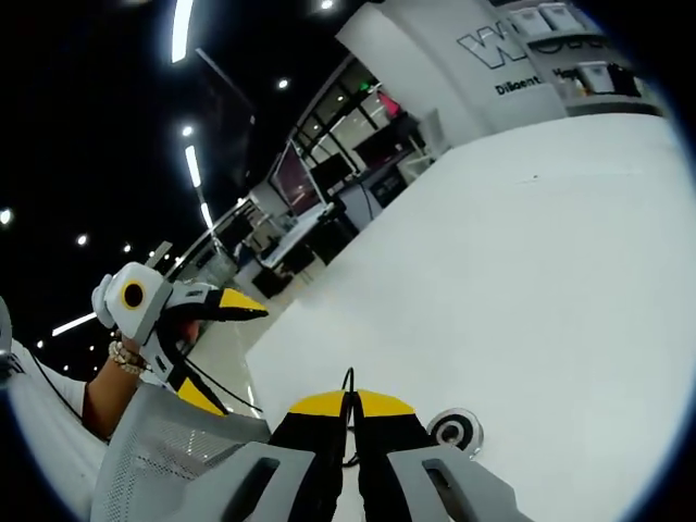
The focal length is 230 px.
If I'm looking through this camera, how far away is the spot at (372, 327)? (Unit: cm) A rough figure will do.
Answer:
It's roughly 30 centimeters from the lens.
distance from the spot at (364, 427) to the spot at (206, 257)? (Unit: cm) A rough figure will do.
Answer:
About 518 centimeters, straight-line.
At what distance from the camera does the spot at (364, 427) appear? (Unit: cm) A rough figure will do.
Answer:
That's 7 centimeters.
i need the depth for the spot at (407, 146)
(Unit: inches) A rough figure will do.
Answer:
It's about 84 inches away.
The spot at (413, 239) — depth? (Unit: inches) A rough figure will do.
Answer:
I'd estimate 17 inches.
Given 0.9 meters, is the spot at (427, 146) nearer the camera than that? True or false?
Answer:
false
